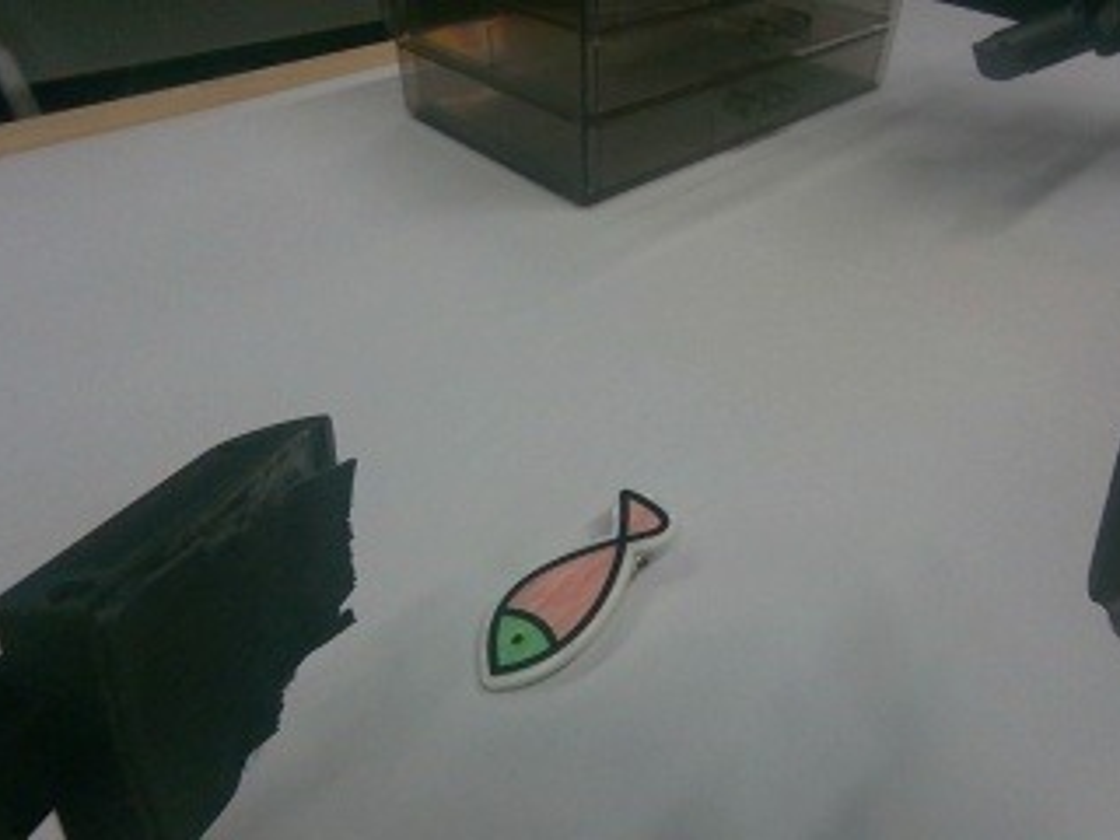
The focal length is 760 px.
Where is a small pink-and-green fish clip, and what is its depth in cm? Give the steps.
Location: (547, 621)
Opposite edges: (483, 683), (659, 507)
Size in pixels = sqrt((659 - 483)^2 + (683 - 507)^2) = 249 px
Actual size ≈ 5.6 cm
Depth = focal length * actual size / size in pixels = 760 * 5.6 / 249 = 17.1 cm
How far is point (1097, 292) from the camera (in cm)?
29.1
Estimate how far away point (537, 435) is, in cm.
21.8
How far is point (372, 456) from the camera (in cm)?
20.8
